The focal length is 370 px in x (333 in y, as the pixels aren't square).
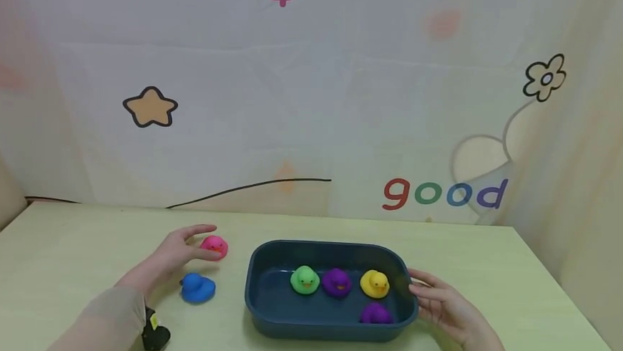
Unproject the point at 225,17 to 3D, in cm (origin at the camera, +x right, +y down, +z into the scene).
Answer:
(-14.0, -28.5, 58.4)

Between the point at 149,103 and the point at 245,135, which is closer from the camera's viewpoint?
the point at 149,103

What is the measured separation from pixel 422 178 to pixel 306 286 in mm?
342

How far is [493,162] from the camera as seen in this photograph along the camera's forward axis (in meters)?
0.734

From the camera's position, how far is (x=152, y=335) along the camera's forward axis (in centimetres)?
48.4

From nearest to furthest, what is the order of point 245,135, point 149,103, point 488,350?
1. point 488,350
2. point 149,103
3. point 245,135

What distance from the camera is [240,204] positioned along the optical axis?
760 mm

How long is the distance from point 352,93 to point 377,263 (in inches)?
13.30

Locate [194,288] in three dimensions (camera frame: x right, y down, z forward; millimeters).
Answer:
(-179, 190, 563)

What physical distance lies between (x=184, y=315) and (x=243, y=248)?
0.157 meters

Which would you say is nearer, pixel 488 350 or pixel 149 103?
pixel 488 350

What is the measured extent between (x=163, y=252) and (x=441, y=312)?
42.0 centimetres

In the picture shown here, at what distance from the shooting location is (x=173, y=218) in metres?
0.747

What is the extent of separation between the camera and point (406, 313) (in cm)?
58.6

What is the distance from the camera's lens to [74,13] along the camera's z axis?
563 mm

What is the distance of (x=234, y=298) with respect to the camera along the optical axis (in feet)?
1.903

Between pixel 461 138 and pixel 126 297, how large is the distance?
0.628 meters

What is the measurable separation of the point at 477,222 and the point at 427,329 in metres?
0.334

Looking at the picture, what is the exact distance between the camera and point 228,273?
0.624m

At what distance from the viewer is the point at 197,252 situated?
589 mm

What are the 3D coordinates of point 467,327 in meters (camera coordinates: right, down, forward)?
(0.206, 0.223, 0.497)

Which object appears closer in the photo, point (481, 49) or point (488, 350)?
point (488, 350)

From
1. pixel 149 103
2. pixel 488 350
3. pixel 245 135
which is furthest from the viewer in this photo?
pixel 245 135
